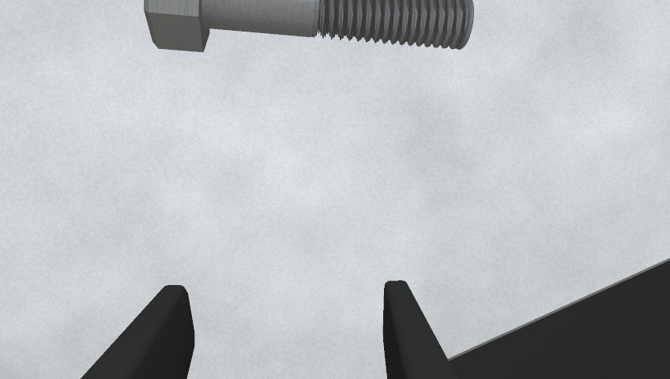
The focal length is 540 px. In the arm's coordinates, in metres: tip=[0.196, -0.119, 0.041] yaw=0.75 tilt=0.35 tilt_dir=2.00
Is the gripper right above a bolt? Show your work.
Bolt: at (309, 16)
Where the gripper would land: (281, 244)
Offset right in the picture: about 0.010 m
Offset up in the picture: about 0.066 m
Picture right, in the arm's axes = (cos(yaw), sin(yaw)) = (cos(0.75), sin(0.75)) = (0.732, 0.682)
Picture up, in the arm's axes = (-sin(yaw), cos(yaw)) = (-0.682, 0.732)
Move = offset right * picture right + offset up * picture up = 0.010 * (0.732, 0.682) + 0.066 * (-0.682, 0.732) = (-0.038, 0.055) m
Target = tip + move = (0.196, -0.119) + (-0.038, 0.055) = (0.158, -0.064) m
Distance to move = sqrt((-0.038)^2 + 0.055^2) = 0.067 m
Lined up (within 0.02 m)? 0.067 >= 0.02, so no
